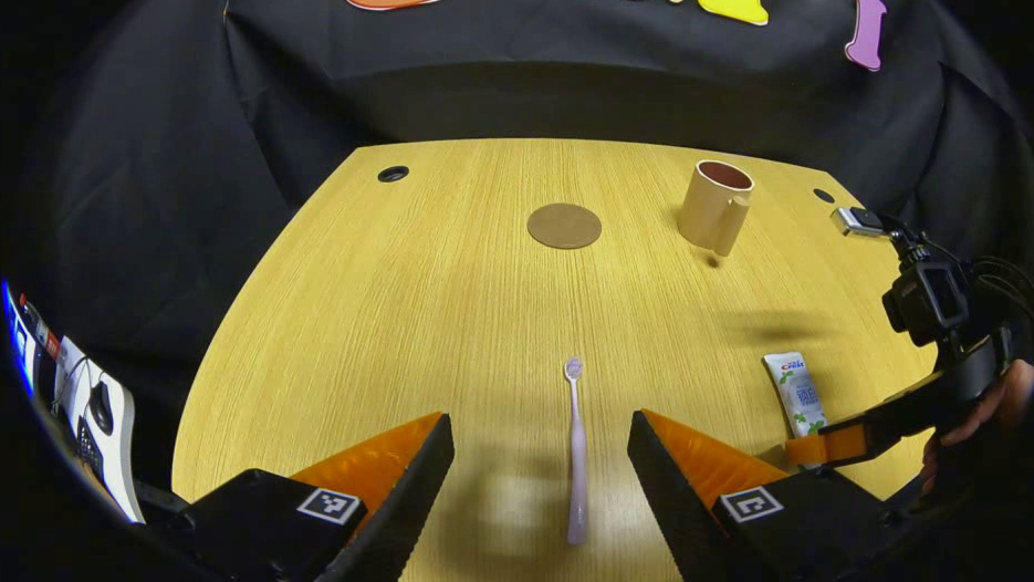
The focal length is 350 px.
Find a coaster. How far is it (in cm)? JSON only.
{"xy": [566, 226], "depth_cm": 40.5}
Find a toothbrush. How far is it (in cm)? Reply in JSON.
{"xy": [572, 364], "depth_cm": 27.6}
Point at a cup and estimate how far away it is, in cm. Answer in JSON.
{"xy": [719, 187], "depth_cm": 32.1}
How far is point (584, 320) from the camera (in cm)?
31.1
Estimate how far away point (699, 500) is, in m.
0.074
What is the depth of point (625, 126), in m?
0.562
